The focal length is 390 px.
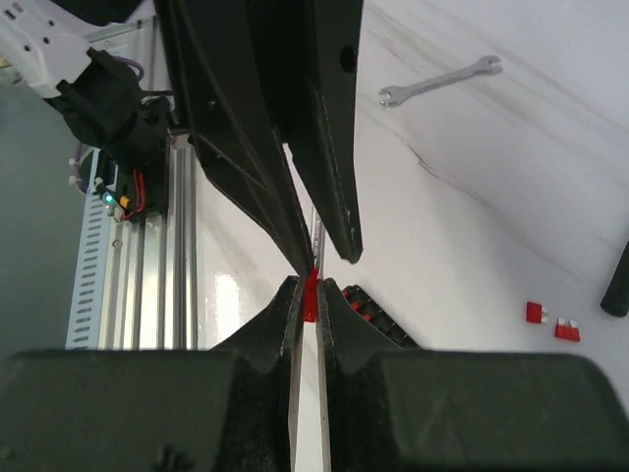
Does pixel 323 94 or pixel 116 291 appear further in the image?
pixel 116 291

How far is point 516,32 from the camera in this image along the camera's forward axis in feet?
1.643

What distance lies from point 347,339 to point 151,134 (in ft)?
1.605

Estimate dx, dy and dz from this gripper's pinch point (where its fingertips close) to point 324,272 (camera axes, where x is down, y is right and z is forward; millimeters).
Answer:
(18, 13, 258)

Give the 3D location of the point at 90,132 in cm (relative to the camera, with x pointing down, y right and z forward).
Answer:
(-11.7, -25.0, 42.2)

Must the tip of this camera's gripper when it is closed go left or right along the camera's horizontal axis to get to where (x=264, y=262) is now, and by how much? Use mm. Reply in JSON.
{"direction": "left", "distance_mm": 52}

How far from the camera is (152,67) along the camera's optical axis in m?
0.620

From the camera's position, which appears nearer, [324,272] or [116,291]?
[324,272]

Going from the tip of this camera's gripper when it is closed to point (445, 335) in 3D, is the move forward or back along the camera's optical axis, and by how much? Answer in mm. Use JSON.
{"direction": "forward", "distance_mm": 207}

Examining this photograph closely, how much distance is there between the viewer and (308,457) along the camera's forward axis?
0.334 metres

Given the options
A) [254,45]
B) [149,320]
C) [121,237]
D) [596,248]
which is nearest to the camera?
[254,45]

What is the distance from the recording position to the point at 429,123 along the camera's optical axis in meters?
0.464

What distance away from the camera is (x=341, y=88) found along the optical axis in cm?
13.8

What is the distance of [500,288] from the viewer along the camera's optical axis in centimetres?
36.5

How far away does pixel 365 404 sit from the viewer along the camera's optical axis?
4.3 centimetres

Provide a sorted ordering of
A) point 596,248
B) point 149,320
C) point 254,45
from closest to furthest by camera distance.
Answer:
point 254,45 < point 596,248 < point 149,320

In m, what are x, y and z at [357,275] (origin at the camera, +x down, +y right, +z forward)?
(0.038, 0.041, 0.398)

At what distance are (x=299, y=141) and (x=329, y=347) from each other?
10.1 cm

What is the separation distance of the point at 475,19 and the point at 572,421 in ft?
2.038

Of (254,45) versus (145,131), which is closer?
(254,45)

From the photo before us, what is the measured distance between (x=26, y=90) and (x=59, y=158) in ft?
0.703

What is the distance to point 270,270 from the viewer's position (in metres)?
0.419

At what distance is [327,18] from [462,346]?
309 millimetres

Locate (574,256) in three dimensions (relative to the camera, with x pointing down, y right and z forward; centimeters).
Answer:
(1.7, 24.5, 36.5)

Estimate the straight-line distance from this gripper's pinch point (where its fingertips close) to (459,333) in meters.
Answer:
0.257

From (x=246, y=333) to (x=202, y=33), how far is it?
8.6 cm

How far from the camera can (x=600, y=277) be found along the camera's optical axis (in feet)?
1.156
